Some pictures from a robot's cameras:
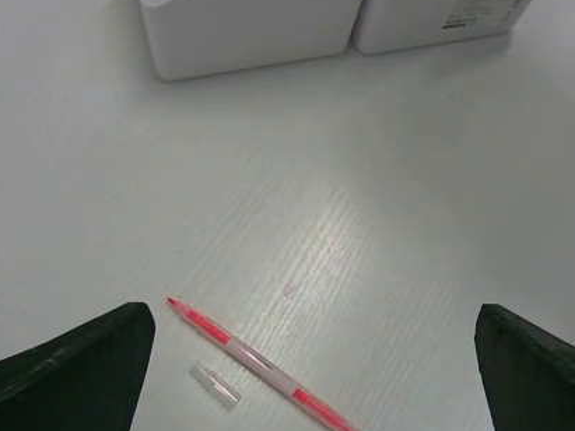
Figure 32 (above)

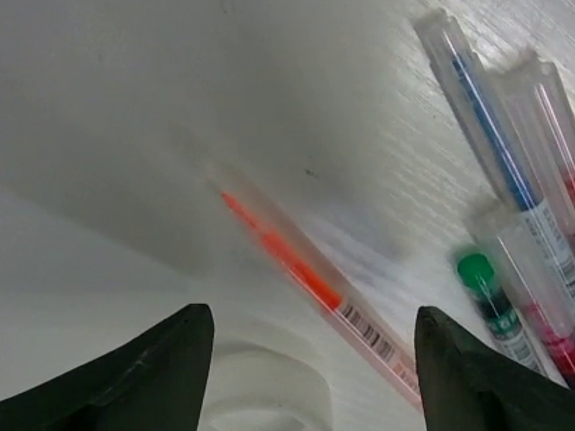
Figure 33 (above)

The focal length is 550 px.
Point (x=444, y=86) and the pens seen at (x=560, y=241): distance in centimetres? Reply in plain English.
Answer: The distance is about 5.4 cm.
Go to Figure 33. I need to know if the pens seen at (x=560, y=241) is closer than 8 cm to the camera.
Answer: no
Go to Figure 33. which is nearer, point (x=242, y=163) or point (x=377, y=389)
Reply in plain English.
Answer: That's point (x=242, y=163).
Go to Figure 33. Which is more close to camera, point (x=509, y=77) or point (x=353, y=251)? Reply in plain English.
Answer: The closer one is point (x=509, y=77).
